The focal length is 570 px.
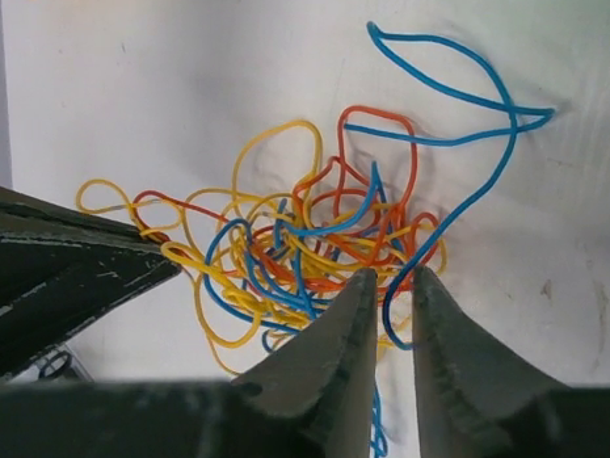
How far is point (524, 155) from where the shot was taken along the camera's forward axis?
154mm

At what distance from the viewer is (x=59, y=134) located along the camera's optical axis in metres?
0.49

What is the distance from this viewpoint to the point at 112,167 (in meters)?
0.41

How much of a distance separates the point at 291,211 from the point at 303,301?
0.05 metres

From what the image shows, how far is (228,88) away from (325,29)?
75 millimetres

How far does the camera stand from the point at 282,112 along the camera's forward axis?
24.3 centimetres

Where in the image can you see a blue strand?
(462, 92)

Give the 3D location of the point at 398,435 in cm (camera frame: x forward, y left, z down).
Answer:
(21.3, -3.6, 7.8)

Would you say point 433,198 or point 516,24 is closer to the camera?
point 516,24

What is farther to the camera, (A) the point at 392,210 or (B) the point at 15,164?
(B) the point at 15,164

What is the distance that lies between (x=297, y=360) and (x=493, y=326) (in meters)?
0.10

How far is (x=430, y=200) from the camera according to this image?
18.4 cm

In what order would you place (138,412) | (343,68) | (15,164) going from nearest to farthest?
(138,412)
(343,68)
(15,164)

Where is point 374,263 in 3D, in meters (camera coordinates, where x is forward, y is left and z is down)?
(0.187, -0.024, 0.011)

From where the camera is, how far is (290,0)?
0.23 meters

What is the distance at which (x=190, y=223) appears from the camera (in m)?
0.32

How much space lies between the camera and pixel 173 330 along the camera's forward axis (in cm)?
36.4
